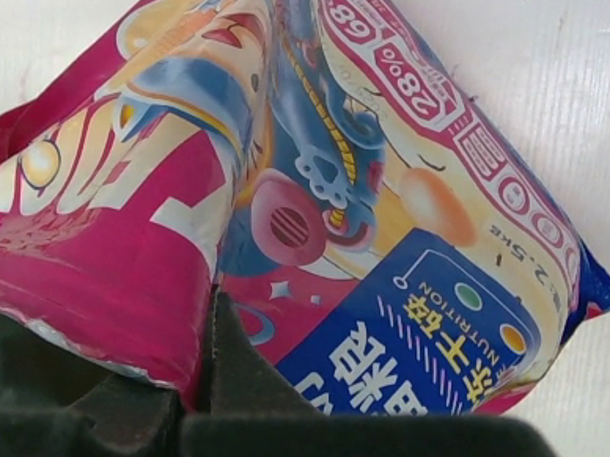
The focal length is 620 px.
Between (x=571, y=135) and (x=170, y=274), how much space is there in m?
0.342

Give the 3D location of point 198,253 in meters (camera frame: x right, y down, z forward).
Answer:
(-0.022, 0.005, 0.124)

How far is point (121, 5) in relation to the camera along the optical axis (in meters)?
0.440

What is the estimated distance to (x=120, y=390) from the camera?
84mm

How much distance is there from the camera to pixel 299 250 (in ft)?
0.635

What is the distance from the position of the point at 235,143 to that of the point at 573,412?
35.6 centimetres

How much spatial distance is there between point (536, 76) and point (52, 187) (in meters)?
0.332

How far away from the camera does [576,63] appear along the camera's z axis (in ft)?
1.275

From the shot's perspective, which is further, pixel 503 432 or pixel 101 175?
pixel 101 175

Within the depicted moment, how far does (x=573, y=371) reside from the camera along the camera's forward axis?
41.6cm

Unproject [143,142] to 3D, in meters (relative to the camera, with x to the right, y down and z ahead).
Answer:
(-0.038, -0.020, 0.140)

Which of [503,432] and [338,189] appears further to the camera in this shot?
[338,189]

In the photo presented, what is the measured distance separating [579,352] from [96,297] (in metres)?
0.377

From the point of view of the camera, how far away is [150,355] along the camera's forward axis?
0.319ft

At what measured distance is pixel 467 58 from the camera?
0.400 meters

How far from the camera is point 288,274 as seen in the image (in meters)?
0.186

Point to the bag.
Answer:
(275, 156)

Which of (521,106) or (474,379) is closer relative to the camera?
(474,379)
